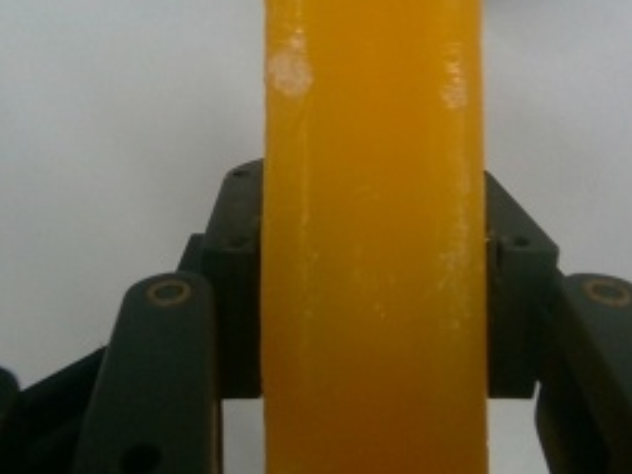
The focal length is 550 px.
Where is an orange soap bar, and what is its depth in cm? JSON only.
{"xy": [372, 279], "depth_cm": 6.9}
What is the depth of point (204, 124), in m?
0.220
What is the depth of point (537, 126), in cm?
21.9
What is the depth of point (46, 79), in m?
0.224
